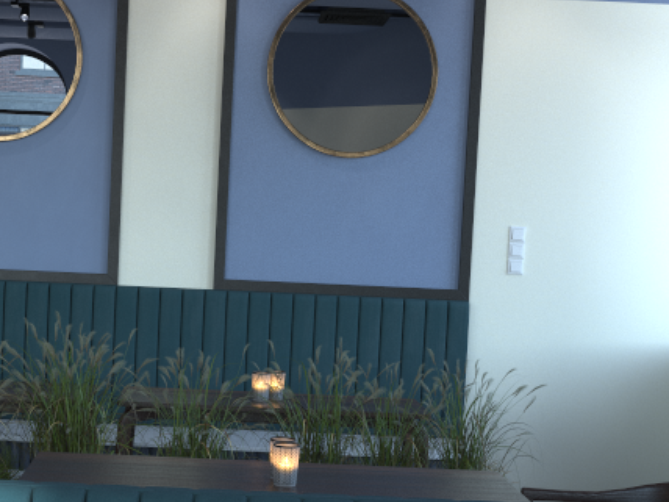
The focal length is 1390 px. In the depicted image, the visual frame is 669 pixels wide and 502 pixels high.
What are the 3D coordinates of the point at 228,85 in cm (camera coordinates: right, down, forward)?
(-53, -83, 696)

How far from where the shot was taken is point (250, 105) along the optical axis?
700 cm

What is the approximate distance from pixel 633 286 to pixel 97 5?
3.06m

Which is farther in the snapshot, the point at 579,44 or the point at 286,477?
the point at 579,44

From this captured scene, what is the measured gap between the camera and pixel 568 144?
23.4 feet

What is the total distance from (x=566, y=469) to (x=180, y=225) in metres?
2.34

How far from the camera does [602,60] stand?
715 centimetres

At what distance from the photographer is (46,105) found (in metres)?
6.90

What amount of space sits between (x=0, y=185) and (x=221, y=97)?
47.0 inches

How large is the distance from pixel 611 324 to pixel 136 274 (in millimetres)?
2432

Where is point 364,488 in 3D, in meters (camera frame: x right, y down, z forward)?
(0.09, 0.68, 3.98)

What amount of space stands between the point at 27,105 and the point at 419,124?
1968 mm

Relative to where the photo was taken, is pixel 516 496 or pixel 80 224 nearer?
pixel 516 496

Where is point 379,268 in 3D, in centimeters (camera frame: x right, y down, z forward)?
(22, 9, 707)

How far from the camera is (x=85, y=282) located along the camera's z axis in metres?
6.92

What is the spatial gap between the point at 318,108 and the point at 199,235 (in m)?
0.87

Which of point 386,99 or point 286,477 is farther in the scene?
point 386,99

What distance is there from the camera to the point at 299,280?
704cm

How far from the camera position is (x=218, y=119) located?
699 centimetres

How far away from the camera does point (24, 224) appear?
22.7ft

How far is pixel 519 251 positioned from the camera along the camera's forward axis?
7127 millimetres
